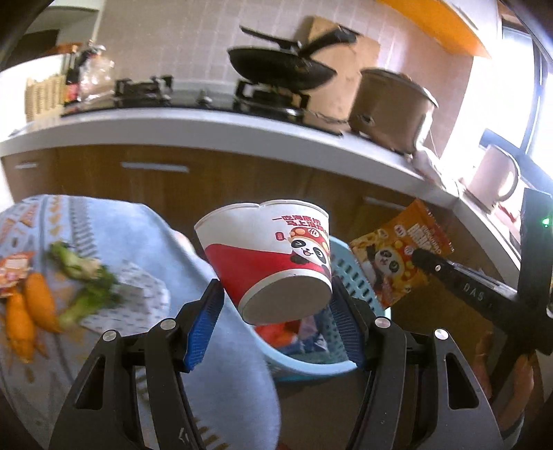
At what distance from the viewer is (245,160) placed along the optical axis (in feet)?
1.17

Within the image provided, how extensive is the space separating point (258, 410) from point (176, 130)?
38.6 cm

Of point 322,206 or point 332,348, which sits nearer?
point 332,348

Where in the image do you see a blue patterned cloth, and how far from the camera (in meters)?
[131,228], 0.223 meters

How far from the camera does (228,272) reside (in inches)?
4.22

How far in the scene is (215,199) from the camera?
405 mm

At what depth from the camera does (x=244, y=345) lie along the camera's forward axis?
17.6 cm

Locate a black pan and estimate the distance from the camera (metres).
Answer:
(280, 68), 0.383 metres

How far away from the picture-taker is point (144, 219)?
0.24 meters

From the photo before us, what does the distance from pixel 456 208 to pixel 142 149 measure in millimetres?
761

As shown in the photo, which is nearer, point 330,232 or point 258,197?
point 258,197

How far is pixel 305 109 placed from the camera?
1.898 feet

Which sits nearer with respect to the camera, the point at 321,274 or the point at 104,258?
the point at 321,274

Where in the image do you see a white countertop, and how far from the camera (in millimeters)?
[207,128], 301 millimeters

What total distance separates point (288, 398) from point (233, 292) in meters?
0.71

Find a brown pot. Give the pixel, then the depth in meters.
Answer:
(391, 107), 0.467 meters

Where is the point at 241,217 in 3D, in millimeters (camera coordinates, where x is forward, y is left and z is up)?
(125, 21, 7)

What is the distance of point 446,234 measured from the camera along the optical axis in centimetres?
47.6

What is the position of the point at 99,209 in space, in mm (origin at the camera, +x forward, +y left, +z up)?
(224, 254, 28)

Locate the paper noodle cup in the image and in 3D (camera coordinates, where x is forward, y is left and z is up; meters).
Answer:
[273, 258], at (0.099, 0.002, -0.014)

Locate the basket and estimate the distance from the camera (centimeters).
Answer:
[356, 280], 38.9 centimeters

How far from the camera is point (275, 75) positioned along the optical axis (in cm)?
41.2

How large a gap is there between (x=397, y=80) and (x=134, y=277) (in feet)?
2.26
